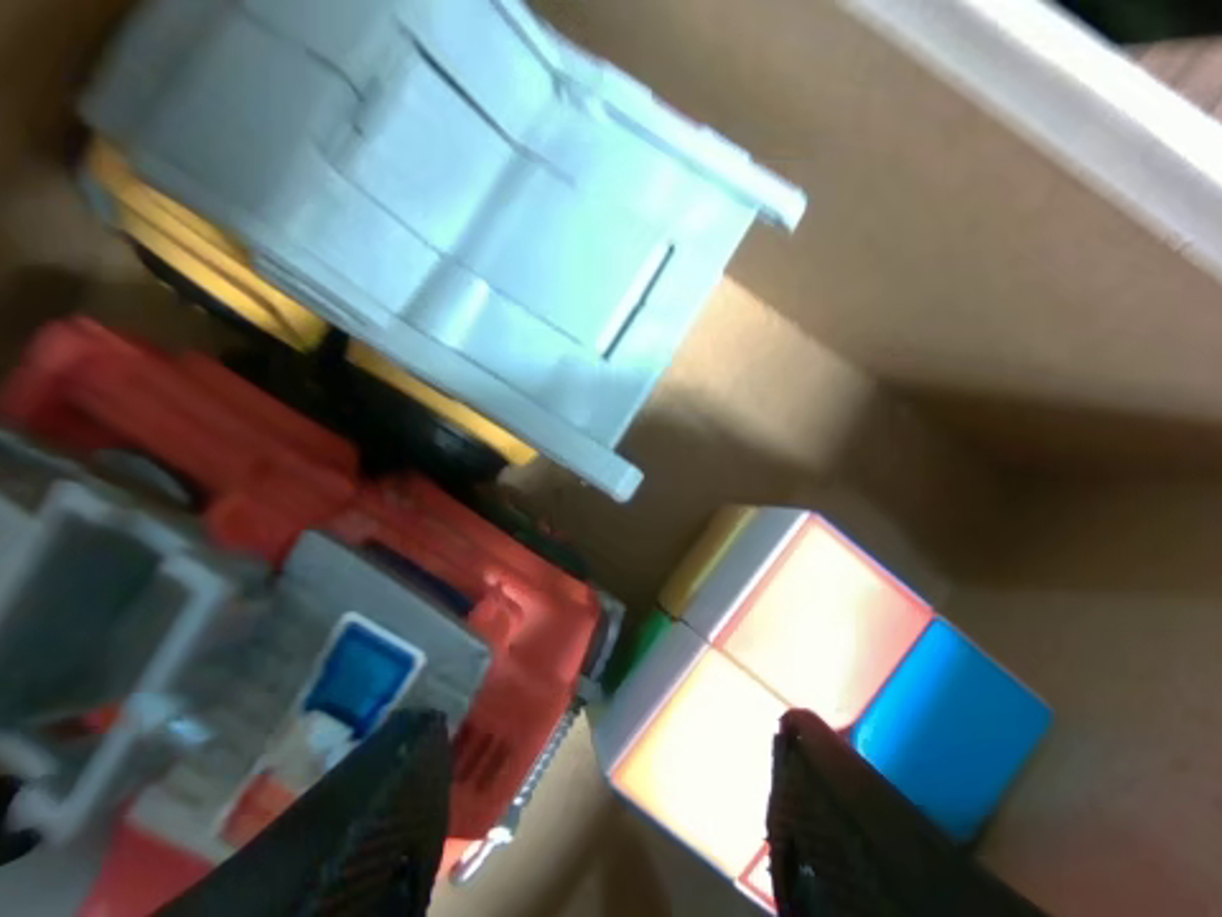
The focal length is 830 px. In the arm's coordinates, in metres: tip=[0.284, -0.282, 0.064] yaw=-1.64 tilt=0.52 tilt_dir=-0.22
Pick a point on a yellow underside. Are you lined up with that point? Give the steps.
Yellow underside: pixel (215, 271)
Where the gripper would land: (577, 705)
Error right in the image ≈ -0.053 m
Error up in the image ≈ 0.062 m
Image right, in the arm's axes = (cos(yaw), sin(yaw)) = (cos(-1.64), sin(-1.64)) = (-0.069, -0.998)
Image up, in the arm's axes = (-sin(yaw), cos(yaw)) = (0.998, -0.069)
Move = error right × image right + error up × image up = -0.053 × (-0.069, -0.998) + 0.062 × (0.998, -0.069) = (0.066, 0.049) m
Target = tip + move = (0.284, -0.282) + (0.066, 0.049) = (0.350, -0.233) m
Distance to move = √(0.066² + 0.049²) = 0.082 m
Lined up (within 0.02 m)? 0.082 ≥ 0.02, so no
